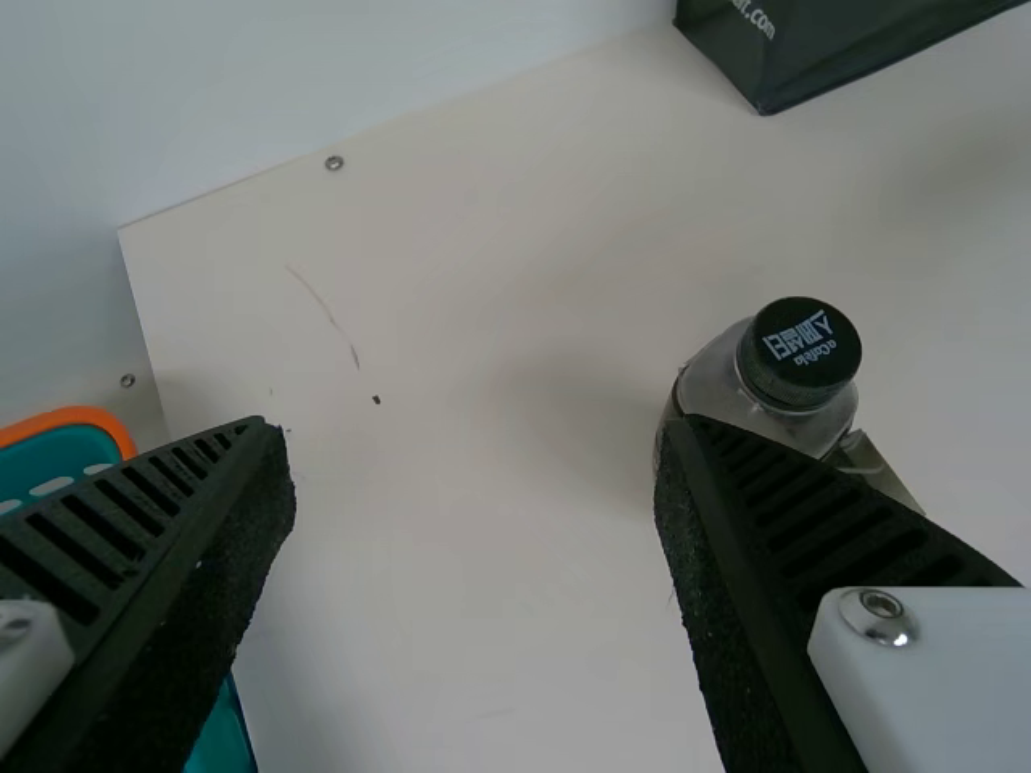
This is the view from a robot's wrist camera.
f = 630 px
Is the black cap at (x=799, y=350)'s width under 8 cm? (yes/no)
yes

